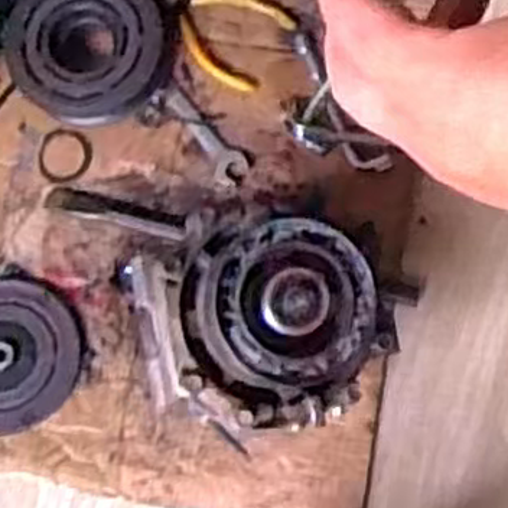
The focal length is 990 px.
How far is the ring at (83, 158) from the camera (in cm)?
72.7
